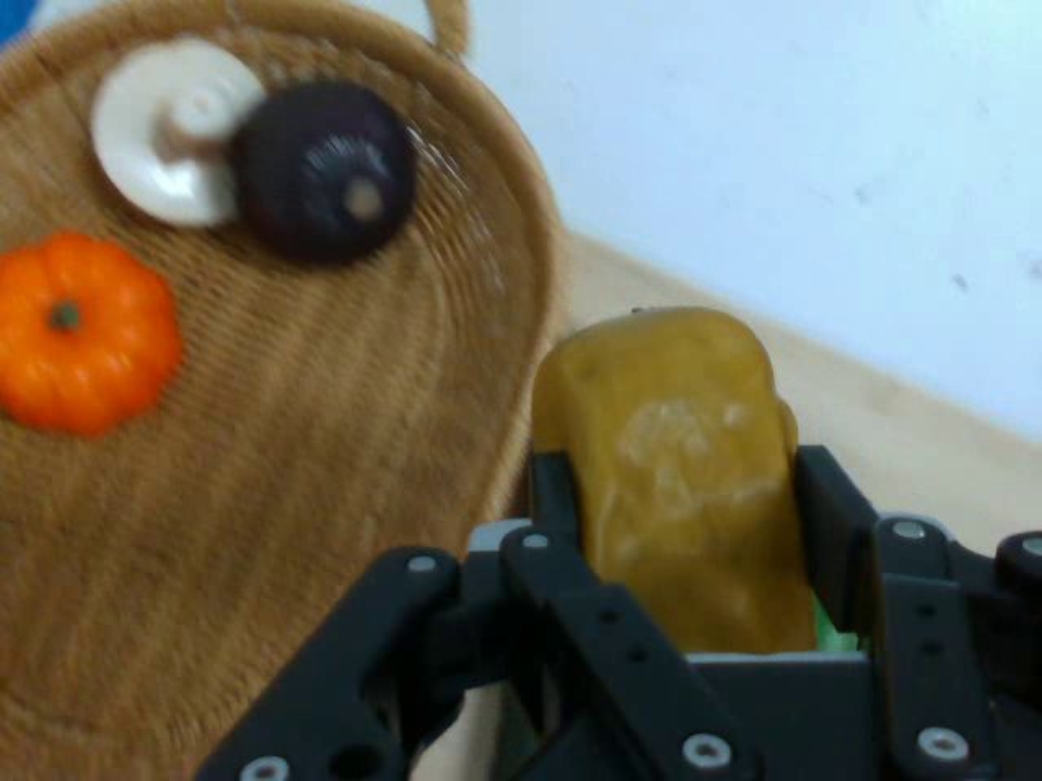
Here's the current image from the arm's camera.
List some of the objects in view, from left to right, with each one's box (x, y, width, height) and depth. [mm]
- orange pumpkin: [0, 233, 182, 203]; 381 mm
- brown wicker basket: [0, 0, 565, 781]; 407 mm
- white mushroom: [93, 39, 172, 189]; 406 mm
- dark purple eggplant: [231, 81, 186, 181]; 394 mm

